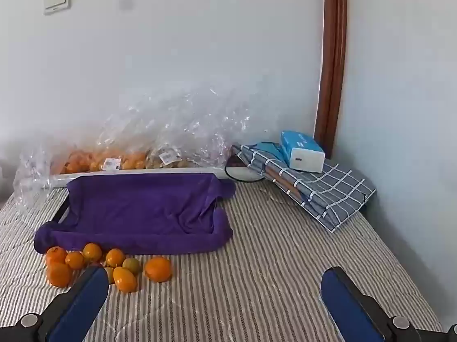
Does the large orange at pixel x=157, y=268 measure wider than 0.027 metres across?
yes
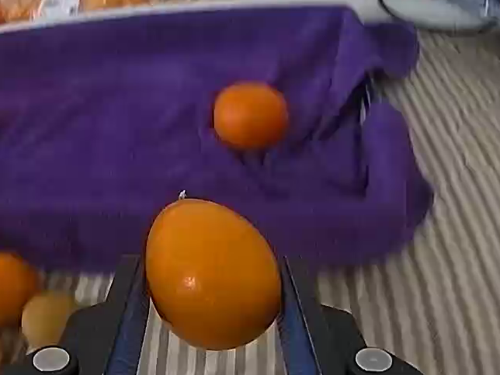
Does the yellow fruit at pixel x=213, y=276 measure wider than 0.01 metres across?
yes
